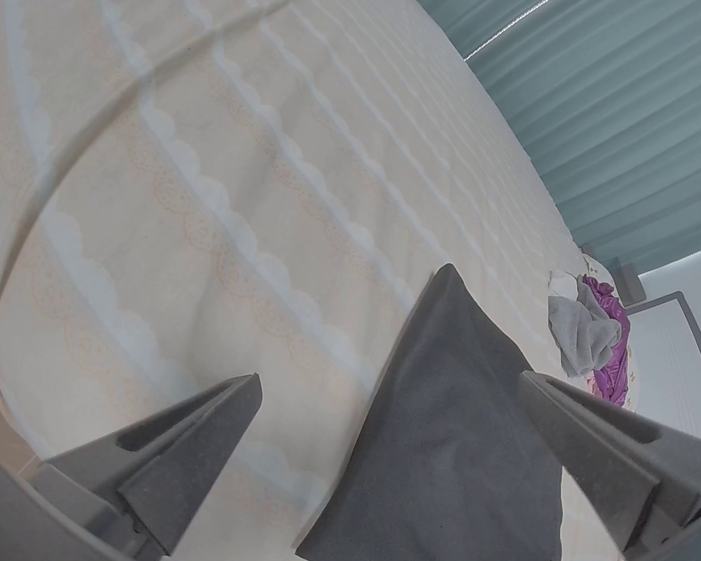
<question>Find the difference in distance from the camera, the point at <585, 211> versus the point at <415, 24>. In inches, please.</question>
<answer>24.9 inches</answer>
<question>Who's farther from the camera here, the point at <200, 184> or the point at <535, 285>?</question>
<answer>The point at <535, 285></answer>
<question>What's the camera's distance to the point at <412, 267>? In inches, please.</question>
<answer>9.6 inches</answer>
<question>For the log: distance between the point at <234, 162> and the point at <415, 24>? In inches, please.</question>
<answer>34.1 inches</answer>
<question>In this picture, how far from the camera is the point at <234, 162>? In inches, please.</question>
<answer>6.5 inches</answer>
<question>I'd like the distance from the camera to the point at <286, 59>. In inches, please.</question>
<answer>8.6 inches</answer>
